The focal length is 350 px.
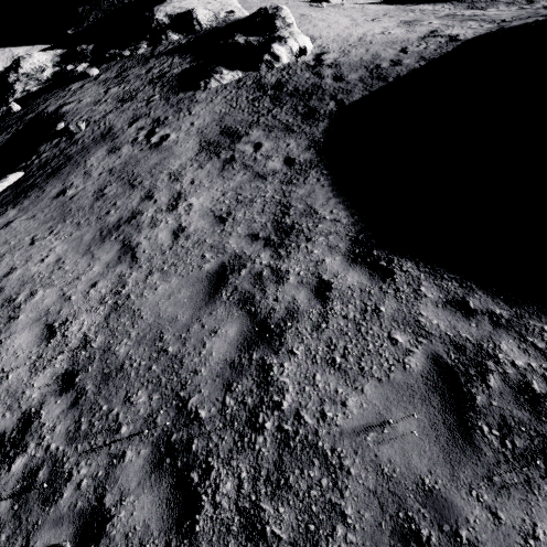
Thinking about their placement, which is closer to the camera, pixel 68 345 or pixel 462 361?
pixel 462 361

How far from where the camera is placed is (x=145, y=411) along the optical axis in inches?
182

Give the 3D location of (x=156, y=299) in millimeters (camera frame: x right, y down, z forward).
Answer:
(-2110, 470, 6349)

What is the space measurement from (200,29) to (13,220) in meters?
24.1

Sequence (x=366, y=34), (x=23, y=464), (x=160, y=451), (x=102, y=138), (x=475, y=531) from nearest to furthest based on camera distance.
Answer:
1. (x=475, y=531)
2. (x=160, y=451)
3. (x=23, y=464)
4. (x=102, y=138)
5. (x=366, y=34)

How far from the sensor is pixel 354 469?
3.54m

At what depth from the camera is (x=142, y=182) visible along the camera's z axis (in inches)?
428

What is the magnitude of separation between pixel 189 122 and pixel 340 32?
13.8 m

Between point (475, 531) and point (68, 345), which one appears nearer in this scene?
point (475, 531)

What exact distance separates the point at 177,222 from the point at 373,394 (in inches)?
246

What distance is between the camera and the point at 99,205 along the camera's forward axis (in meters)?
10.2

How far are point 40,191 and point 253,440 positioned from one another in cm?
1218

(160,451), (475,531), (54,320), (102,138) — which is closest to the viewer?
(475,531)

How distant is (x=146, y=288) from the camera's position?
263 inches

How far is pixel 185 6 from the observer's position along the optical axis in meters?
29.7

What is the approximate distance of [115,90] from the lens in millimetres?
20774

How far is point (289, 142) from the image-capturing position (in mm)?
11397

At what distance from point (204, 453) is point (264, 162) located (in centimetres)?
848

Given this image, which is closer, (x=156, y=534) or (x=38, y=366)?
(x=156, y=534)

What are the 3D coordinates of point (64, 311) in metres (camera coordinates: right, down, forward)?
(-3.89, 0.71, 6.58)

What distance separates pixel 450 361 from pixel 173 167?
996cm

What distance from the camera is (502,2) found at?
93.6 feet

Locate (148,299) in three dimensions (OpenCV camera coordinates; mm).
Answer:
(-2267, 474, 6400)
